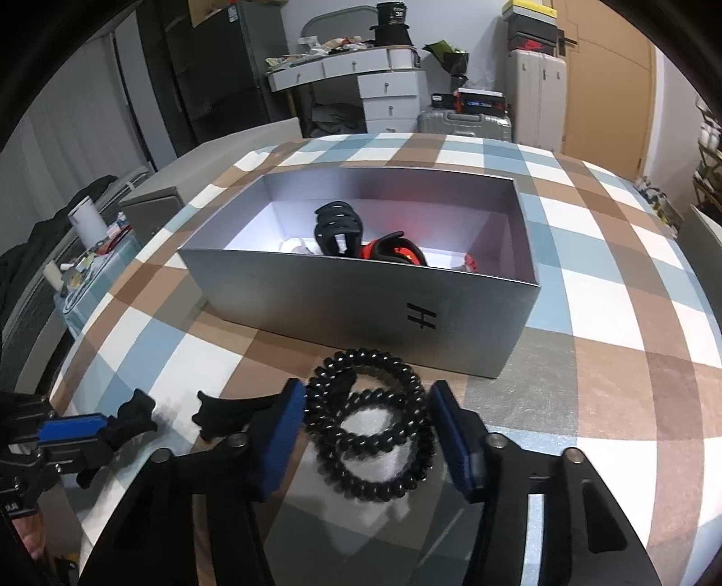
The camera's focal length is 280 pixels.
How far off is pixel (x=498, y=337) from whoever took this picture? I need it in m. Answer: 0.102 metres.
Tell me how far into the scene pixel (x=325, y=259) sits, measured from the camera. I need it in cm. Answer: 10.1 centimetres.
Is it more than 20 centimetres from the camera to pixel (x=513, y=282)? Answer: No.
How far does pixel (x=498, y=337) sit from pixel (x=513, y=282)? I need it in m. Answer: 0.030 metres.
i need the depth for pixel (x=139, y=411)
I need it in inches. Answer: 3.7 inches.
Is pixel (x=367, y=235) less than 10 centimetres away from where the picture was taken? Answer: No.
